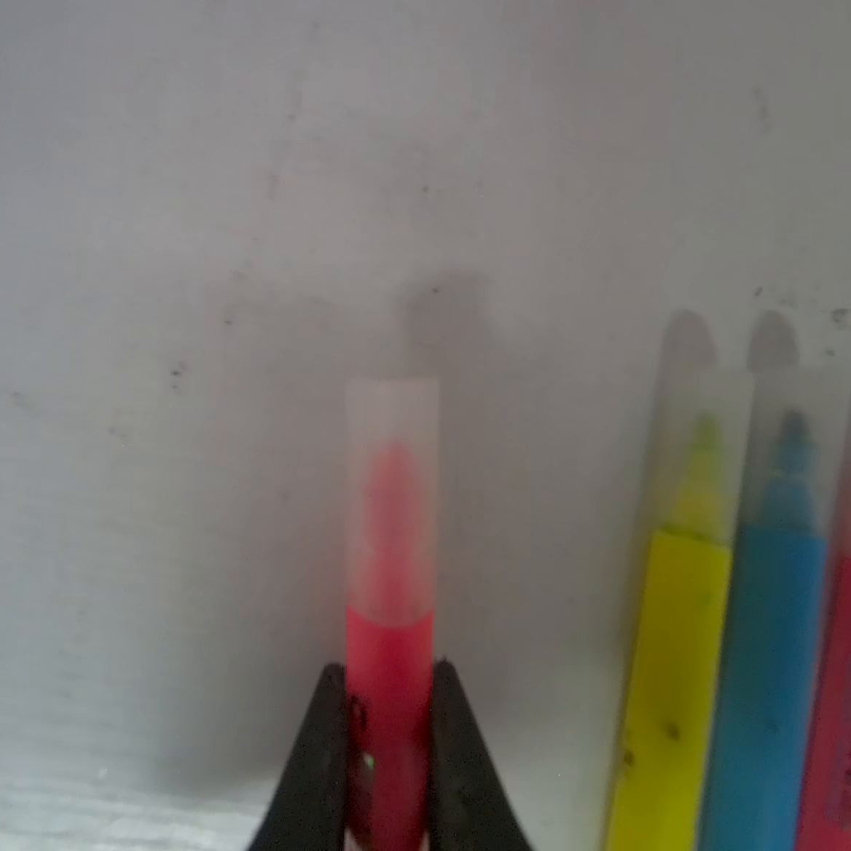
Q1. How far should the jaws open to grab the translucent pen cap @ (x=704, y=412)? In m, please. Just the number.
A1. 0.019

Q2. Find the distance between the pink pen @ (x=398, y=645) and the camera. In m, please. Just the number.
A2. 0.077

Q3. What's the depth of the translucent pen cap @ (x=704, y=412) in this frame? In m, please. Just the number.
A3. 0.115

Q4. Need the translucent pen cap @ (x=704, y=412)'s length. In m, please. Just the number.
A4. 0.037

